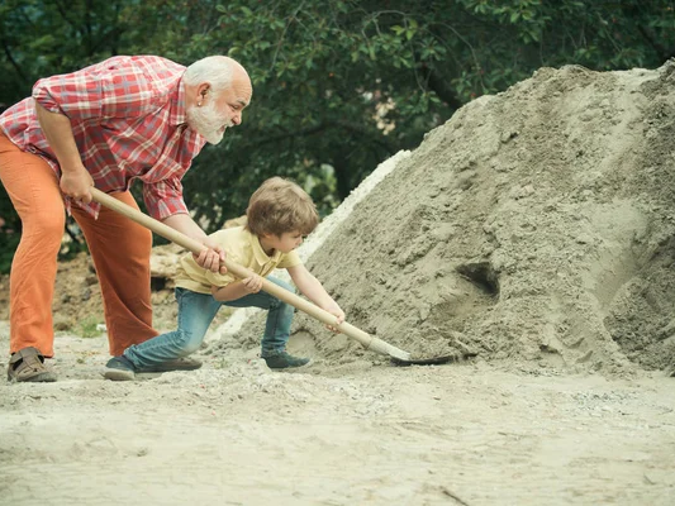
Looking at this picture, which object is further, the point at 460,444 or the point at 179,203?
the point at 179,203

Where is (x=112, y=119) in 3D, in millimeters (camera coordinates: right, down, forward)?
(-1018, -603, 4596)

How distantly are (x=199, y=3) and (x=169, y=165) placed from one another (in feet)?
19.7

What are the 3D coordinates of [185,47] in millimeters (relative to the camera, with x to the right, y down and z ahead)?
(-1446, -1958, 9674)

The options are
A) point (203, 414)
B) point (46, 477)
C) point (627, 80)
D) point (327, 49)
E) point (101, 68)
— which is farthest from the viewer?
point (327, 49)

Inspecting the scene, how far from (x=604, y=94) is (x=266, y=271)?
2.17 m

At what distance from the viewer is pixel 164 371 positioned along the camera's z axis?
5.09m

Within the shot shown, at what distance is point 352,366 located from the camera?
16.7ft

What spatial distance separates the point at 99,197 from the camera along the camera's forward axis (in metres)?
4.68

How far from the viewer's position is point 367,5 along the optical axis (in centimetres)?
989

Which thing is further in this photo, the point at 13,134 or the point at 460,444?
the point at 13,134

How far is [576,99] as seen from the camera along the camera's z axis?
5.70 meters

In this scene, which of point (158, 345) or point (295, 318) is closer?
point (158, 345)

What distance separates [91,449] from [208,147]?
25.7 feet

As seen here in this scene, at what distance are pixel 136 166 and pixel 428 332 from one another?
5.44ft

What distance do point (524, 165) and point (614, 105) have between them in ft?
1.92

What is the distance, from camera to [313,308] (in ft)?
15.7

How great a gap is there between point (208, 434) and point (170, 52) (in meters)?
6.93

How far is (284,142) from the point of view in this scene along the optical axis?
1104 cm

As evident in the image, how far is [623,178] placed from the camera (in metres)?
5.19

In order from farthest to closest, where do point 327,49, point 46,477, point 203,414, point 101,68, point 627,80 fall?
point 327,49, point 627,80, point 101,68, point 203,414, point 46,477

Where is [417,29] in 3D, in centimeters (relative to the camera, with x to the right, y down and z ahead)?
(74, -207, 936)

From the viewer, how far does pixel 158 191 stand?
196 inches
